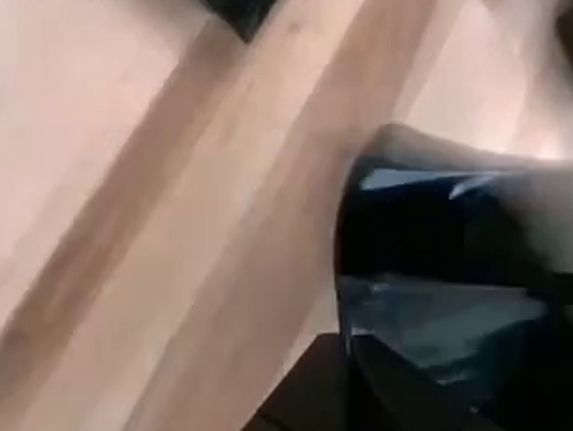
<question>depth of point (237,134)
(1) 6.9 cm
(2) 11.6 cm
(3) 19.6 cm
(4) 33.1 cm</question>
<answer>(3) 19.6 cm</answer>
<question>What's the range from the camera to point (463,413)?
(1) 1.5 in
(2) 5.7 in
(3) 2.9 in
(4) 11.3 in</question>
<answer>(3) 2.9 in</answer>
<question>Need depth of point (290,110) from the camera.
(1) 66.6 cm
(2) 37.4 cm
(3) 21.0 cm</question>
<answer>(3) 21.0 cm</answer>
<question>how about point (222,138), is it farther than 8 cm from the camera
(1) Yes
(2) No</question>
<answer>(1) Yes</answer>
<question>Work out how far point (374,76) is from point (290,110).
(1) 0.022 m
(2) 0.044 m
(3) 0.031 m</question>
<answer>(2) 0.044 m</answer>
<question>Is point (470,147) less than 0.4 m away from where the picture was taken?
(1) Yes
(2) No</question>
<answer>(1) Yes</answer>
